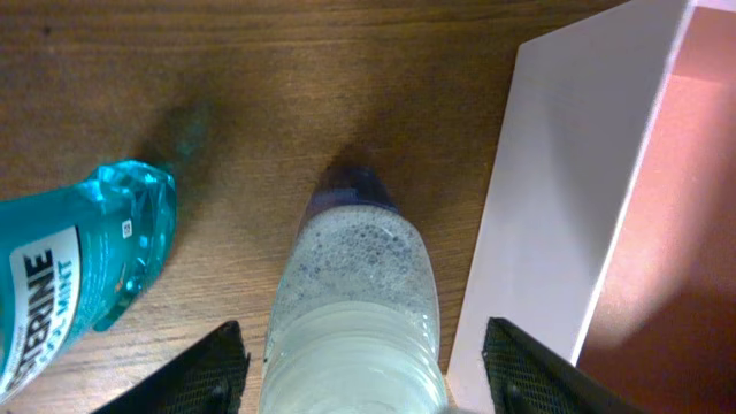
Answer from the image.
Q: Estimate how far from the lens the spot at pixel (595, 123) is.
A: I'd say 12.4 centimeters.
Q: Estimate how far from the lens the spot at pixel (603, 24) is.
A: I'd say 12.4 centimeters.
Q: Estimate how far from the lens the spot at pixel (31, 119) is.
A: I'd say 17.5 centimeters.
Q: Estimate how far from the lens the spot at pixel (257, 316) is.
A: I'd say 20.6 centimeters.
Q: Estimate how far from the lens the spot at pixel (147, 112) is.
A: I'd say 17.8 centimeters.
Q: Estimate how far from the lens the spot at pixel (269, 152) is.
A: I'd say 18.6 centimeters.
